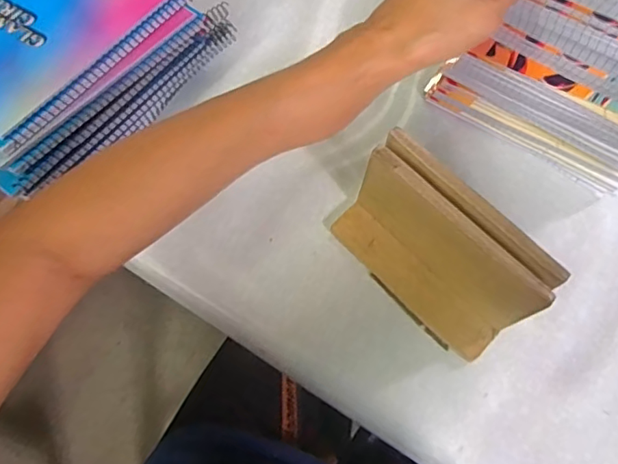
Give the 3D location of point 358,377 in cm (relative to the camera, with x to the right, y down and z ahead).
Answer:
(4.1, 11.2, 45.1)

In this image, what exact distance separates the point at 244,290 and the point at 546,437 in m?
0.263

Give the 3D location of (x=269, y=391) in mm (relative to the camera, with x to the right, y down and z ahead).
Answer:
(-42, 171, 633)

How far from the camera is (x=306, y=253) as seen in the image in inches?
18.71

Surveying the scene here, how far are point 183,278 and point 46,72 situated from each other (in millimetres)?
197

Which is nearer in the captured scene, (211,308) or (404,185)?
(404,185)

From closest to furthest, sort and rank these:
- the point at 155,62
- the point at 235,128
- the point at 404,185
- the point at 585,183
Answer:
the point at 235,128
the point at 404,185
the point at 155,62
the point at 585,183

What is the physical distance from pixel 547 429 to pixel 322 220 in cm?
24.2

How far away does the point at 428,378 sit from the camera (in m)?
0.447

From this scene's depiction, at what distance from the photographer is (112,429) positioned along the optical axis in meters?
1.254

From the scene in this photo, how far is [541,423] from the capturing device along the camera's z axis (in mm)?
440

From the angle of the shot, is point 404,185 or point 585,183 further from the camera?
point 585,183

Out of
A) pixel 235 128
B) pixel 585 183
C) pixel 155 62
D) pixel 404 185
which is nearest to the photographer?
pixel 235 128

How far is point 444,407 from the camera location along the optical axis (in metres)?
0.442

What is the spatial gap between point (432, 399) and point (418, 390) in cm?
1.2

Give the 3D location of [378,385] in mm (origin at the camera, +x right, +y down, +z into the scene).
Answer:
(57, 118, 449)

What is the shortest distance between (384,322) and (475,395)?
89 millimetres

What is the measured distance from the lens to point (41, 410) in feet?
4.168

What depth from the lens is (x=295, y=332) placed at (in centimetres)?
45.6

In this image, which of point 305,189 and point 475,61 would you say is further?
point 305,189

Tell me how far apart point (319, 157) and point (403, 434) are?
0.240m

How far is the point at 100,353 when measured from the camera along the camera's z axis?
1.281m

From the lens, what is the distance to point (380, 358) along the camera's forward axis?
453 mm
